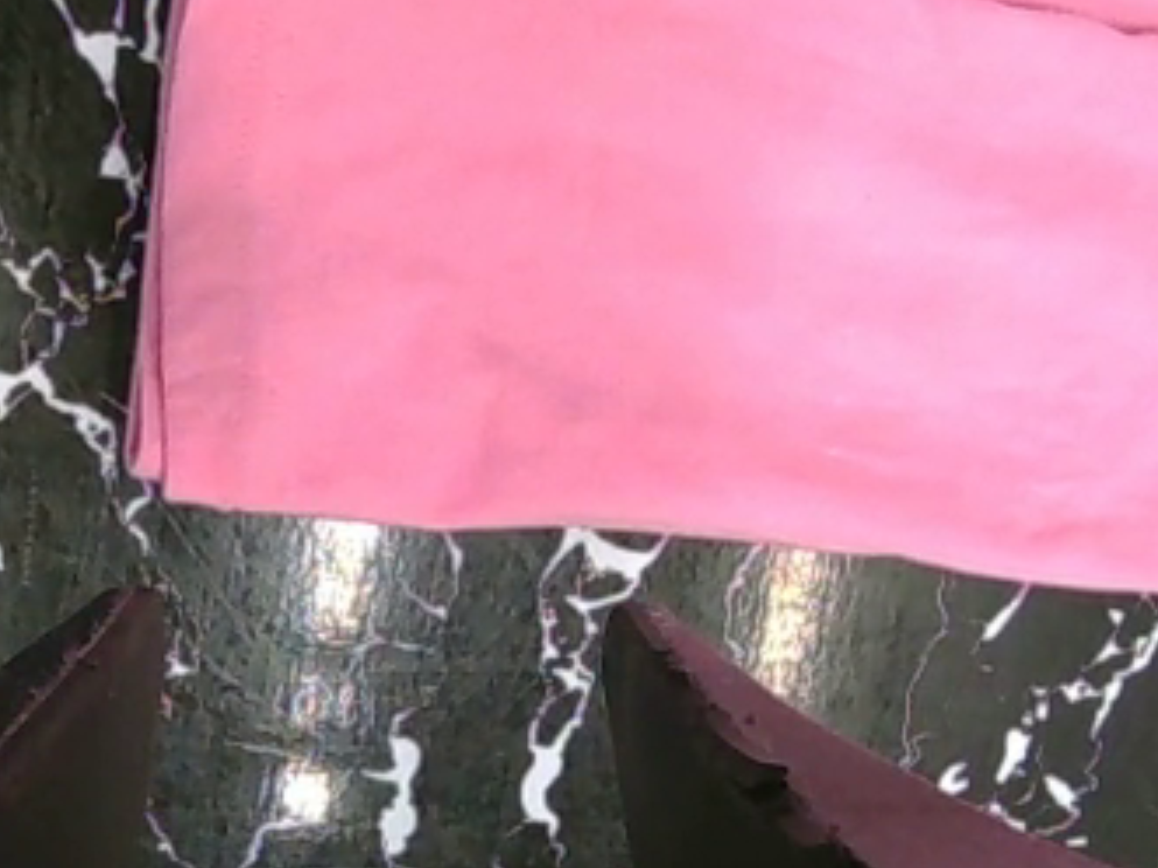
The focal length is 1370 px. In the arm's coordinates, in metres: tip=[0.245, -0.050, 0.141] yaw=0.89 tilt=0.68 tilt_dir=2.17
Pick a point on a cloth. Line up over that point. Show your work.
Cloth: at (802, 71)
Spot straight below the gripper: (249, 425)
Offset right in the image ≈ 0.117 m
Offset up in the image ≈ 0.069 m
Image right, in the arm's axes = (cos(yaw), sin(yaw)) = (cos(0.89), sin(0.89)) = (0.629, 0.777)
Image up, in the arm's axes = (-sin(yaw), cos(yaw)) = (-0.777, 0.629)
Move = offset right * image right + offset up * image up = 0.117 * (0.629, 0.777) + 0.069 * (-0.777, 0.629) = (0.020, 0.134) m
New position = tip + move = (0.245, -0.050) + (0.020, 0.134) = (0.265, 0.084) m
Distance to move = sqrt(0.020^2 + 0.134^2) = 0.135 m
Lined up before the move (within 0.02 m)? 0.135 >= 0.02, so no
